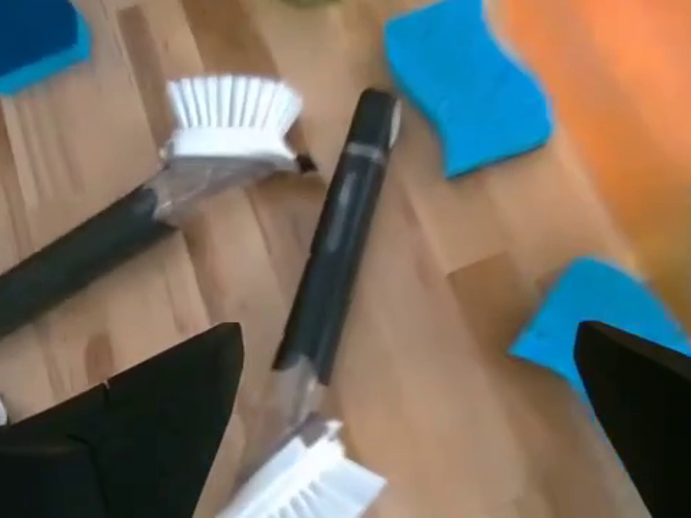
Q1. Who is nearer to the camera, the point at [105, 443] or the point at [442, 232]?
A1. the point at [105, 443]

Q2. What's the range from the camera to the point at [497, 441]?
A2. 24.2 cm

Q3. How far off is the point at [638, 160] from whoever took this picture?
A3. 25.7 cm

